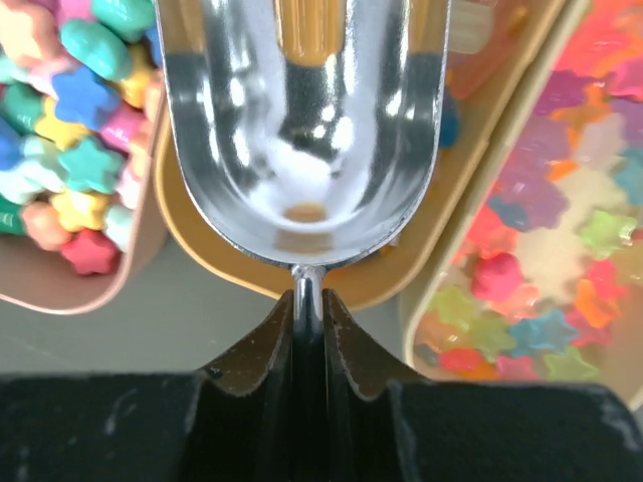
The point at (561, 110) is how far from the camera? Reply in plain English.
Answer: I'd estimate 13.5cm.
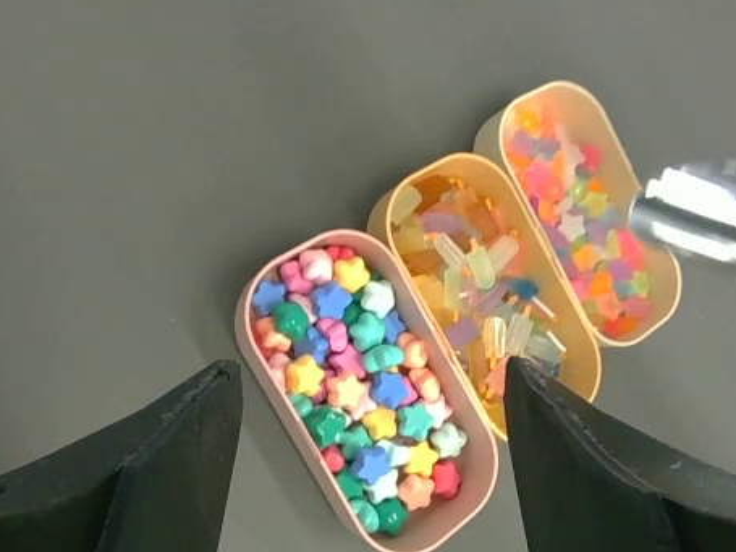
The point at (148, 539) is how far from the camera? Reply in plain English.
Answer: I'd estimate 8.8cm.
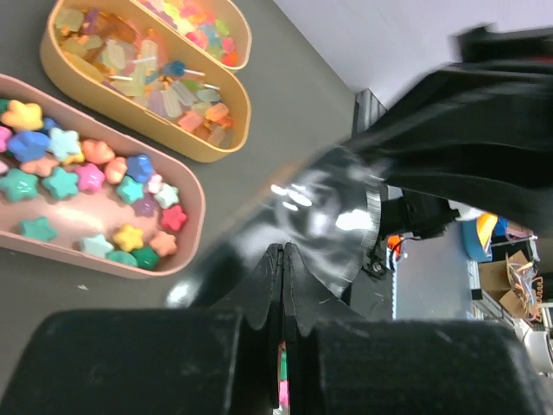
The point at (70, 245) is how far from the camera? Reply in plain English.
Answer: I'd estimate 24.9cm.
